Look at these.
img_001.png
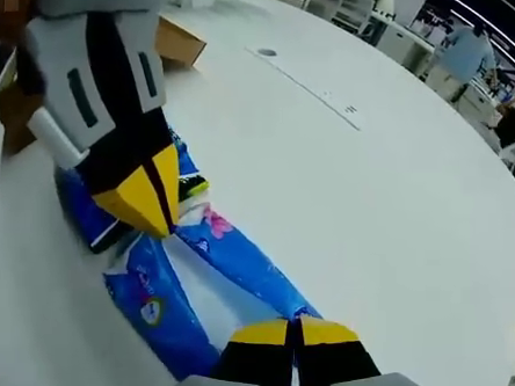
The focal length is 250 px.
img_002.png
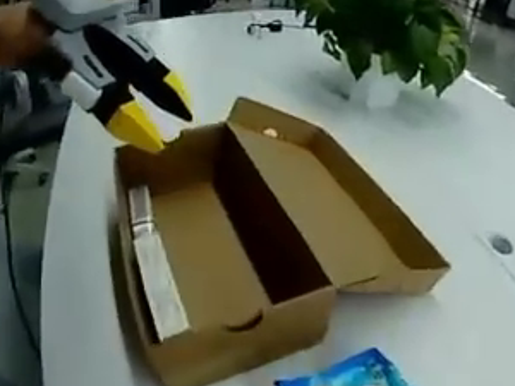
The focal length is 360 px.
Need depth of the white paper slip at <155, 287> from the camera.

29.9 centimetres

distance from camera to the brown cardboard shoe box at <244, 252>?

41.4 centimetres

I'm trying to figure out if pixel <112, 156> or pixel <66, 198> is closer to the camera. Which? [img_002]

pixel <66, 198>

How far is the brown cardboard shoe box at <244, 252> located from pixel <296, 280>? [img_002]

9.9 centimetres

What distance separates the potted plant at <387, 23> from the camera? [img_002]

60.0 centimetres

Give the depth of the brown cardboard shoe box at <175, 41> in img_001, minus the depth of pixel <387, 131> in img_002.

-39.8 centimetres

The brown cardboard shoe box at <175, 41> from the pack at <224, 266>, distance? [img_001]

29.9 centimetres

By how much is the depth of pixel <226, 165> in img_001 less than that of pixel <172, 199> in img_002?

25.0 centimetres

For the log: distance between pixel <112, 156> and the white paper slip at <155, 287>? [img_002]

36.6 centimetres

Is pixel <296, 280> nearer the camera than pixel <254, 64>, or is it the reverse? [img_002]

pixel <296, 280>

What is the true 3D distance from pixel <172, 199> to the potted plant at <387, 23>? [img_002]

49.1 centimetres

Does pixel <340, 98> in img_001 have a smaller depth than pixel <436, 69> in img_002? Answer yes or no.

yes

